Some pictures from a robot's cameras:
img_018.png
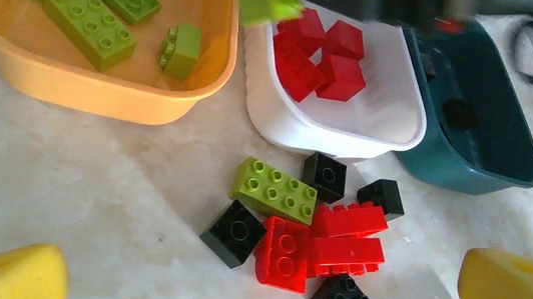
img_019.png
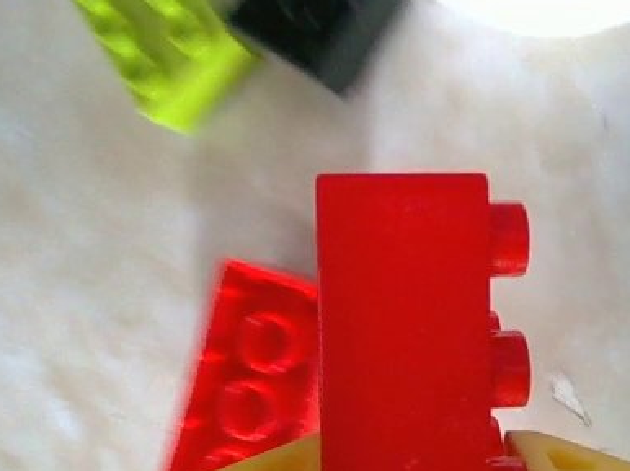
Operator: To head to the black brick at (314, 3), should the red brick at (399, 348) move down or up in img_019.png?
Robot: up
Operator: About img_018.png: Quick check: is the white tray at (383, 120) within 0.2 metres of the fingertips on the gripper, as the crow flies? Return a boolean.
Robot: false
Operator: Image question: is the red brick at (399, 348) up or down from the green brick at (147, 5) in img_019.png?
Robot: down
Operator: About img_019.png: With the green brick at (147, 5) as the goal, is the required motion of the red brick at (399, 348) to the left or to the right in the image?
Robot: left
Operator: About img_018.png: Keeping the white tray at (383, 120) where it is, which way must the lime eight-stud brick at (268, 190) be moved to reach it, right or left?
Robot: right
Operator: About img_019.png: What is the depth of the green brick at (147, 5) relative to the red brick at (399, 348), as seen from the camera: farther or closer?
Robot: farther
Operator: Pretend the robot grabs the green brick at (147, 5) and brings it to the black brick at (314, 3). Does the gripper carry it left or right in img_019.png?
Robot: right
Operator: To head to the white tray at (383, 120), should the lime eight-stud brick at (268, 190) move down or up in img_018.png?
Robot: up
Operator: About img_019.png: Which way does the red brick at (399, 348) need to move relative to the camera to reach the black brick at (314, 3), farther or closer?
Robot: farther
